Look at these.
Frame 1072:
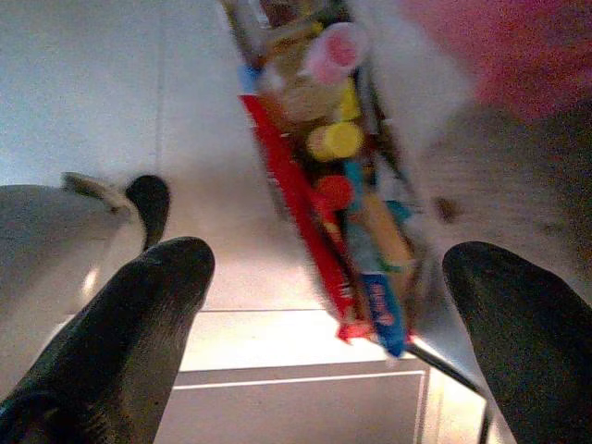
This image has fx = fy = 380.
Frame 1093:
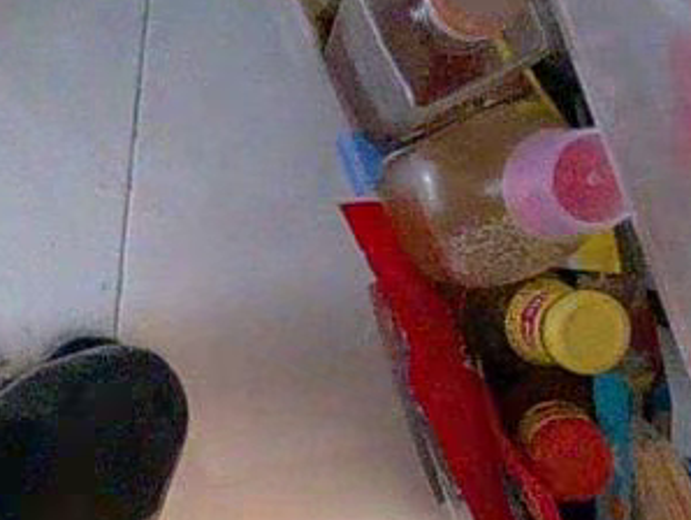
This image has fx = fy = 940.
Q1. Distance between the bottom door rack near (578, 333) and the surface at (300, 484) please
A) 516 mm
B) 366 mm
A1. B

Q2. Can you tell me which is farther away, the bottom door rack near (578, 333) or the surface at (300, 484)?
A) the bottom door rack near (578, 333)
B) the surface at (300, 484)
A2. B

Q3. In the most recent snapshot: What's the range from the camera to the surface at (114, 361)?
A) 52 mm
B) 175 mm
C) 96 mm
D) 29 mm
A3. C

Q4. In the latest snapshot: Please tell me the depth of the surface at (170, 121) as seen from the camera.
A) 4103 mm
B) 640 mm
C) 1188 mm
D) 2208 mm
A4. B

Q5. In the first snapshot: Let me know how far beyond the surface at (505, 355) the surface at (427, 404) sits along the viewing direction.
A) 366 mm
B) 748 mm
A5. B

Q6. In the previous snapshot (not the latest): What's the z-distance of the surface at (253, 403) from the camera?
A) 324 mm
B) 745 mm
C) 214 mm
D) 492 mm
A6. B

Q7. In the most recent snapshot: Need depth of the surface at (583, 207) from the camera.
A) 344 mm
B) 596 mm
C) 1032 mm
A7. A

